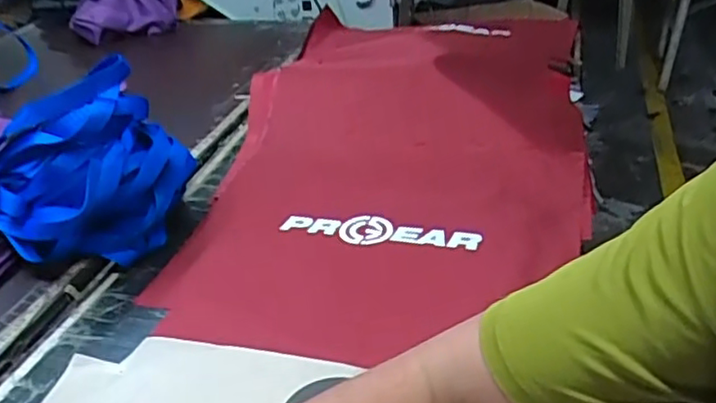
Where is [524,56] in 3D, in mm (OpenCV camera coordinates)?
(358, -310, 1405)

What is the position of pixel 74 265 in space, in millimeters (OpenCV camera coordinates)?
(-369, 83, 821)

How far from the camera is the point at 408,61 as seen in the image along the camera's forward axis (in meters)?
1.183

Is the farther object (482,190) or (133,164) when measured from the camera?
(482,190)

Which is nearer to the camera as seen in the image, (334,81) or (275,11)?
(334,81)

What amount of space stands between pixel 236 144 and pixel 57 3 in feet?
4.531

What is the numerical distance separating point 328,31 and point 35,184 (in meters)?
0.862

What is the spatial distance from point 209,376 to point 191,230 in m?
0.338

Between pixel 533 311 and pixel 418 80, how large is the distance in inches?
34.03

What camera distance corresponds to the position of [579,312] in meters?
0.324

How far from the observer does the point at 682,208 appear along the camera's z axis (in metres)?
0.301

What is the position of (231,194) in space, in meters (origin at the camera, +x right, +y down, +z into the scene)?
(-0.200, -0.010, 1.011)

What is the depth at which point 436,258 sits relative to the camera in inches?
32.69

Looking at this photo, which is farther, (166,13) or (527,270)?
(166,13)

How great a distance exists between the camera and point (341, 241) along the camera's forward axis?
0.869 m

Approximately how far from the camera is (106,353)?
71.5cm

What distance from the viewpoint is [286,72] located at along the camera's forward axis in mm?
1168

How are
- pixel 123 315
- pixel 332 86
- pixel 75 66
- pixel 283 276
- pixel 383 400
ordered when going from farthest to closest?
pixel 75 66
pixel 332 86
pixel 283 276
pixel 123 315
pixel 383 400

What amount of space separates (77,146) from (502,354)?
0.654 m

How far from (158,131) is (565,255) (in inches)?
22.30

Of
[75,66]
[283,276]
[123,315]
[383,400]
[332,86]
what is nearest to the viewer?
[383,400]

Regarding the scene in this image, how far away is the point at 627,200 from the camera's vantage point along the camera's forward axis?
2.255 metres

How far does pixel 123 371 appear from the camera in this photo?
2.216ft
